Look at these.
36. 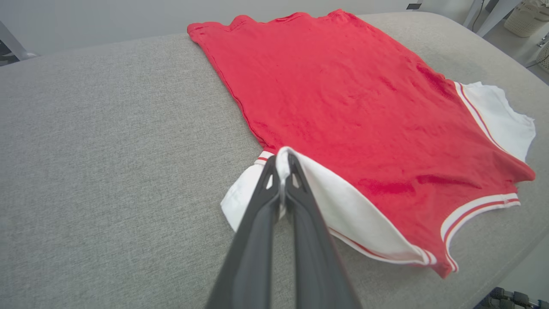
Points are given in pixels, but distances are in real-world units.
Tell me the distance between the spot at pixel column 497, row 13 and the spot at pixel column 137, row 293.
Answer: Approx. 167.2 cm.
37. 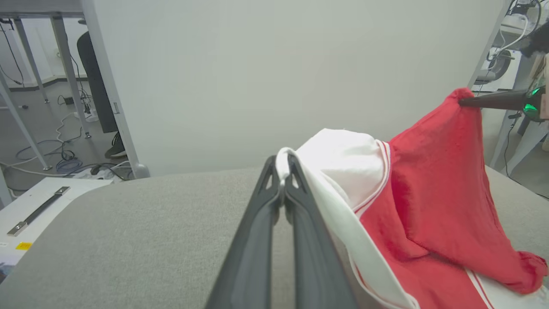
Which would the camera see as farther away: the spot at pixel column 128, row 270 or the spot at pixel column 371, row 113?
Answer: The spot at pixel column 371, row 113.
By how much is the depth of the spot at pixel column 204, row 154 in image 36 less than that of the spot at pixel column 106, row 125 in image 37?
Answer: 92.2 cm.
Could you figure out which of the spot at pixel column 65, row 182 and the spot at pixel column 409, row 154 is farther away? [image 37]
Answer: The spot at pixel column 65, row 182.
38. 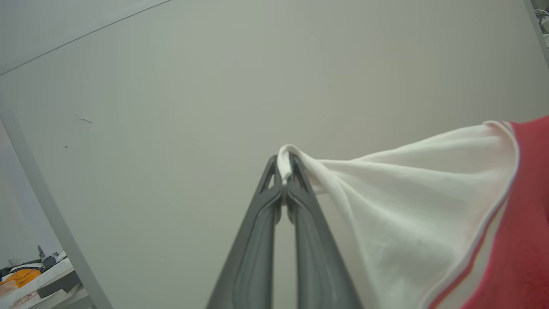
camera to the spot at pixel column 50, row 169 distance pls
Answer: Approx. 36.7 cm.
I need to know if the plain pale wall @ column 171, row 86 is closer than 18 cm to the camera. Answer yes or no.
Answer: No.
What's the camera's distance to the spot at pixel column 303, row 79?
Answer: Approx. 39.4 cm.
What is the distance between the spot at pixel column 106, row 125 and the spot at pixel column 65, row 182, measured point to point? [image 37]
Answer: Approx. 53.7 cm.
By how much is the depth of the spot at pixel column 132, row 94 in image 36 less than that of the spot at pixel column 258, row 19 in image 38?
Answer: 14.0 cm.
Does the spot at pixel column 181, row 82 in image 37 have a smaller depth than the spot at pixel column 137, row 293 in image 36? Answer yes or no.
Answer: No.
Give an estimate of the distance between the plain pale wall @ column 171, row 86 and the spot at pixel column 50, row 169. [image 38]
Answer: Approx. 27.5 cm.
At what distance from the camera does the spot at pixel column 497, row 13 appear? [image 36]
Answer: Approx. 97.6 cm.
